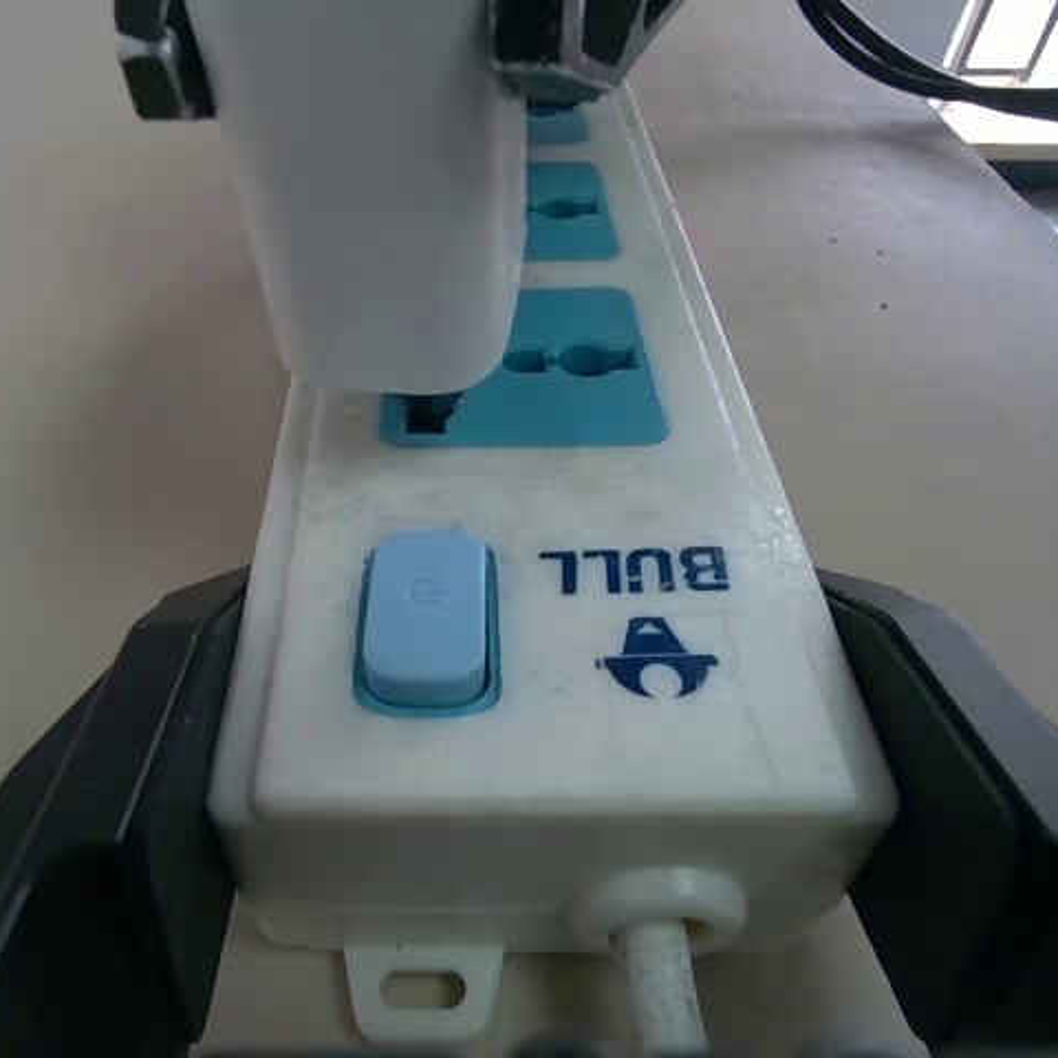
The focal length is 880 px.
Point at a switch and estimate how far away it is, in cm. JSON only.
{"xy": [428, 624], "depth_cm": 8.1}
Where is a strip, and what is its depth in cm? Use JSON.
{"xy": [541, 662], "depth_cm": 7.8}
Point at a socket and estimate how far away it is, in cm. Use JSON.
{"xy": [532, 373], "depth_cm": 11.0}
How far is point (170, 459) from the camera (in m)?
0.147
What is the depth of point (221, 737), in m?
0.077
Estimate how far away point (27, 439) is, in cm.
15.0
